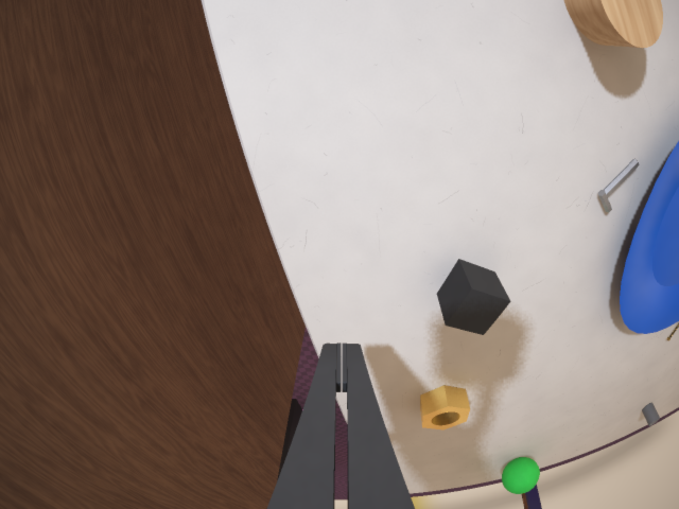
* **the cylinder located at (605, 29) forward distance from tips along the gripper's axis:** 1.5 cm
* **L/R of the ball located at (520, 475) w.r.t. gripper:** right
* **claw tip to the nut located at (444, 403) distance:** 12.9 cm
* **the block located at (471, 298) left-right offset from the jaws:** 6.3 cm to the right
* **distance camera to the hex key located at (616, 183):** 12.4 cm
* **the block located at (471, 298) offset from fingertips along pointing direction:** 1.4 cm
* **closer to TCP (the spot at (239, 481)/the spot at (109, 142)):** the spot at (109, 142)
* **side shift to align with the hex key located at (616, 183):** 15.3 cm to the right
